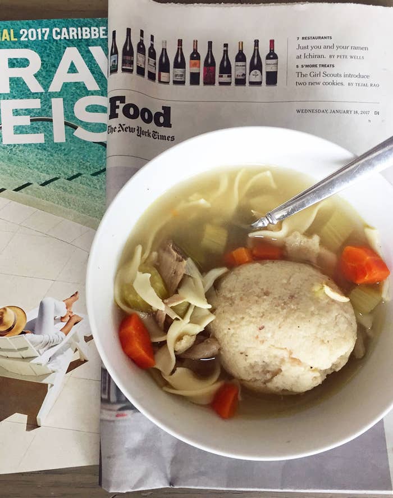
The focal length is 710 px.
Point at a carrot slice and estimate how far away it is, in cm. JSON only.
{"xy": [136, 341], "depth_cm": 35.5}
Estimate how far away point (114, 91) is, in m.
0.401
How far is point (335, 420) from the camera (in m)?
0.345
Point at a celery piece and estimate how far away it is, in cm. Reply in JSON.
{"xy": [136, 297], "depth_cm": 36.3}
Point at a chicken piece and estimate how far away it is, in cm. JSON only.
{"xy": [170, 265], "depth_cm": 37.1}
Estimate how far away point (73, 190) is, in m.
0.410
